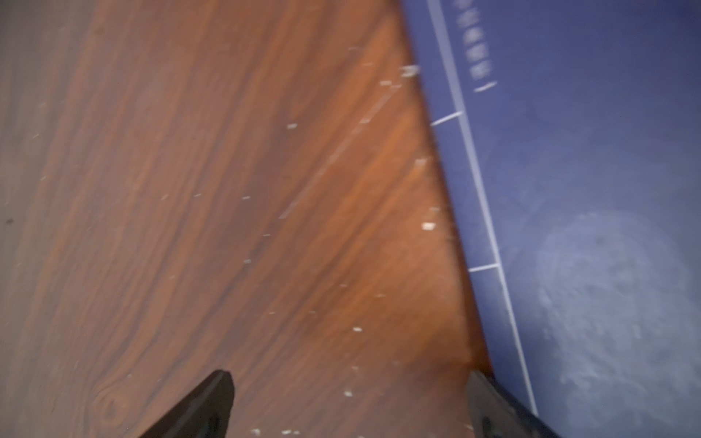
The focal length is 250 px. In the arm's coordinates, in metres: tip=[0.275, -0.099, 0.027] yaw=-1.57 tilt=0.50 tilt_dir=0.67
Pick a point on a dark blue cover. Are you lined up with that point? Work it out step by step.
Dark blue cover: pixel (563, 87)
Spot straight below the gripper: (360, 349)
Gap right in the image ≈ 0.067 m
Gap up in the image ≈ 0.093 m
Image right, in the arm's axes = (cos(yaw), sin(yaw)) = (cos(-1.57), sin(-1.57)) = (0.001, -1.000)
Image up, in the arm's axes = (-sin(yaw), cos(yaw)) = (1.000, 0.001)
Move = gap right * image right + gap up * image up = 0.067 * (0.001, -1.000) + 0.093 * (1.000, 0.001) = (0.093, -0.067) m
Goal = tip + move = (0.275, -0.099) + (0.093, -0.067) = (0.368, -0.166) m
Distance to move = sqrt(0.093^2 + (-0.067)^2) = 0.115 m
Lined up (within 0.02 m)? 0.115 >= 0.02, so no
